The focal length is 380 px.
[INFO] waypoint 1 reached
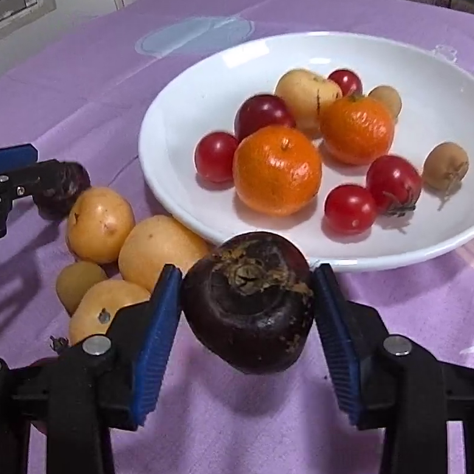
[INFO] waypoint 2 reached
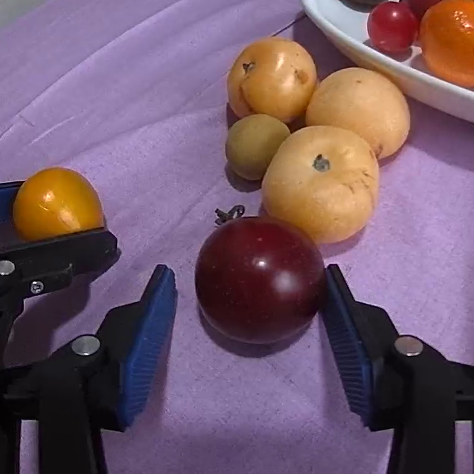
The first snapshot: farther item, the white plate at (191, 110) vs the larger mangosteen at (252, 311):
white plate
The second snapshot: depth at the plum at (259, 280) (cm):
10.1
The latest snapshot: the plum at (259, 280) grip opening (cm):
4.0
